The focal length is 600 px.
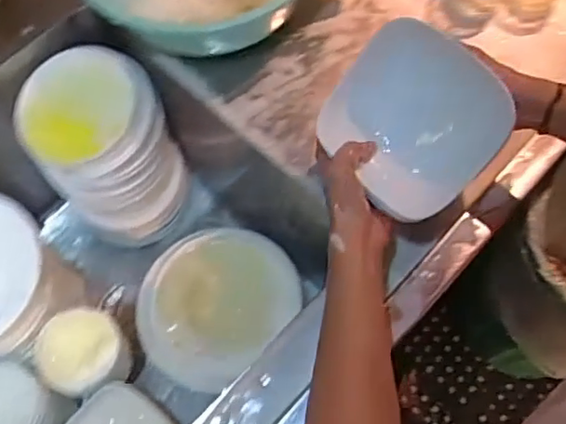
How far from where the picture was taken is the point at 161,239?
1.077 m

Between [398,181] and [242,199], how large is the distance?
19.70 inches

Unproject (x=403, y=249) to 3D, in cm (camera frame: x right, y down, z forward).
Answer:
(14.1, 4.4, 70.0)

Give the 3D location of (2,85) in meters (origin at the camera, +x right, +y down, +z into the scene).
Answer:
(-0.374, -0.169, 0.797)

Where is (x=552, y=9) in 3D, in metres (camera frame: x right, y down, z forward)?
(0.361, -0.272, 0.803)

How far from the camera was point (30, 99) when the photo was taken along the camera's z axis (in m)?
0.781

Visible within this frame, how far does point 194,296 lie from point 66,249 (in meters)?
0.339

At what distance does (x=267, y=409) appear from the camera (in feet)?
2.009

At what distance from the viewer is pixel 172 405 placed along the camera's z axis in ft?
3.183

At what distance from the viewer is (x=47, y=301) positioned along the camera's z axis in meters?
0.830

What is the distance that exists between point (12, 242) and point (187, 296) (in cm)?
27.0

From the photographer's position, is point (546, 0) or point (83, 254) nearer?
point (546, 0)

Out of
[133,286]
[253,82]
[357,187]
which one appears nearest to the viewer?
[357,187]

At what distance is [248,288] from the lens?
876mm

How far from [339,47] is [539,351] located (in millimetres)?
682

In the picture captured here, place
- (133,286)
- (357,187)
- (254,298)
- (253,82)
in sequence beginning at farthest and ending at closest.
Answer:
(133,286), (254,298), (253,82), (357,187)

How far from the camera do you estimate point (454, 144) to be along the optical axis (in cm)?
55.7

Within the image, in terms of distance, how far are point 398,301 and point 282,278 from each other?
29.9cm

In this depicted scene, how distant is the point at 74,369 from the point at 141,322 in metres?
0.119

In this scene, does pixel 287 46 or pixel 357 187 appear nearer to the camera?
pixel 357 187

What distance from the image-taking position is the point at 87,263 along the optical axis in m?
1.048

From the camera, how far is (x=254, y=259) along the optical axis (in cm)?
90.7
